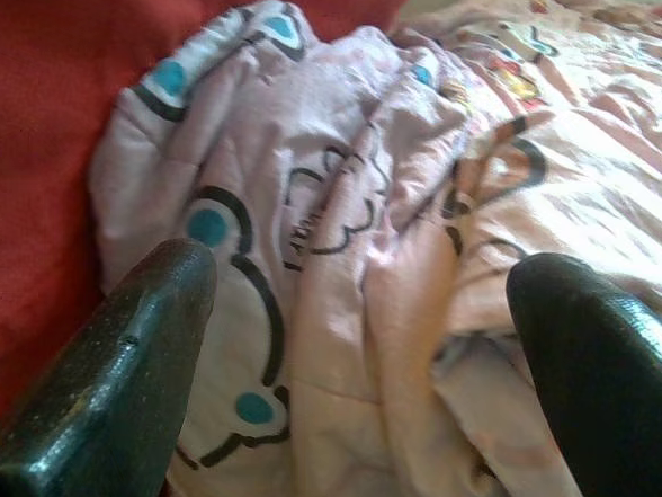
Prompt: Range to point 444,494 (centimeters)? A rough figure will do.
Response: 24

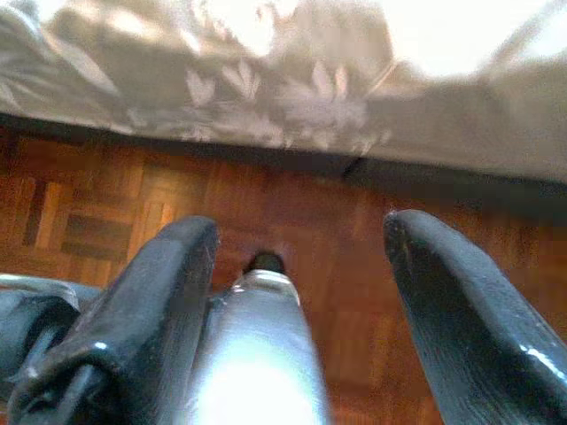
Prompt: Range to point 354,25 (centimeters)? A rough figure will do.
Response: 25

